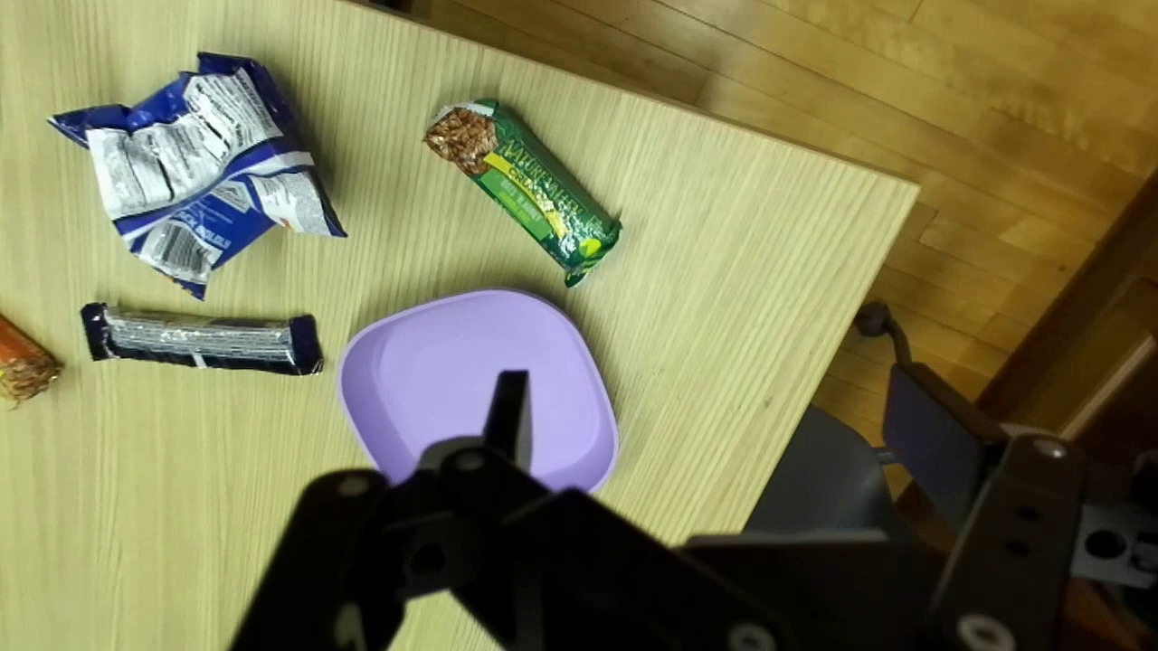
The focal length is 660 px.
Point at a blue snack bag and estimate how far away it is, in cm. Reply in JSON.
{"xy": [203, 164], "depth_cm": 38.5}
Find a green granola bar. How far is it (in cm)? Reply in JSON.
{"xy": [476, 134], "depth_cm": 39.2}
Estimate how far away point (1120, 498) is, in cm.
11.0
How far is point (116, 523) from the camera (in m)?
0.574
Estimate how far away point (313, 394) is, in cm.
50.3
